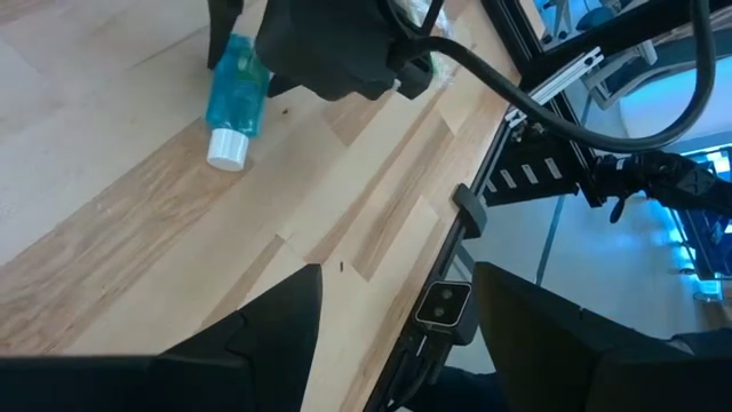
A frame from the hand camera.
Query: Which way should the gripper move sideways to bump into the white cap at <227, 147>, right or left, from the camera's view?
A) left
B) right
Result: A
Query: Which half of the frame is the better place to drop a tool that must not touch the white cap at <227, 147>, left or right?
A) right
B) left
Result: A
